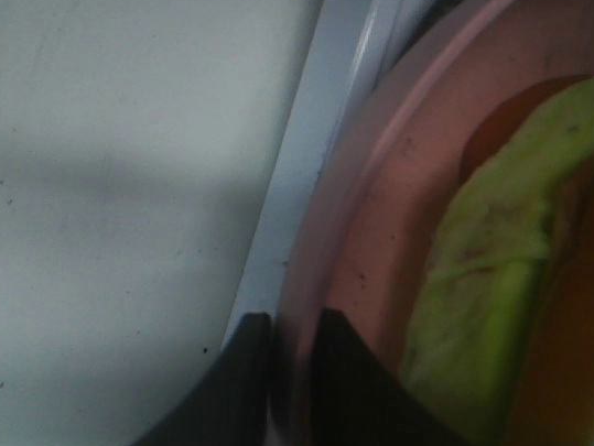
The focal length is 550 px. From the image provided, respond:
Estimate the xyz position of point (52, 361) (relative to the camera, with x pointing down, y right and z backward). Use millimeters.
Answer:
(44, -78, -178)

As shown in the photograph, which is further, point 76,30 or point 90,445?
point 90,445

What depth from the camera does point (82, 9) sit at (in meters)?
0.155

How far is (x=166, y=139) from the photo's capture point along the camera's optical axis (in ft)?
0.572

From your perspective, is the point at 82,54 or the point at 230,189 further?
the point at 230,189

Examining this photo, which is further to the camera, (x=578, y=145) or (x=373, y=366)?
(x=578, y=145)

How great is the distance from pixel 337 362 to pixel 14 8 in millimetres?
129

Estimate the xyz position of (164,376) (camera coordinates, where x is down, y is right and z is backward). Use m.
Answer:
(0.054, -0.047, -0.196)

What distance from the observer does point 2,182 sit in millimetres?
158

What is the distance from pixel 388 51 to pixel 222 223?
0.082 meters

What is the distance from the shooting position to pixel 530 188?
0.142m

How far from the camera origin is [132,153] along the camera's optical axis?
0.171m

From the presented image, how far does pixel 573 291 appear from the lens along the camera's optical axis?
0.437 ft

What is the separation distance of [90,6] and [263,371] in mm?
117

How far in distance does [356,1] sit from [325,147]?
0.039 metres

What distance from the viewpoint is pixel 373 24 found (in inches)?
5.49

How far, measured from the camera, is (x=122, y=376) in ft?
0.623

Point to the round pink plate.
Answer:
(379,209)
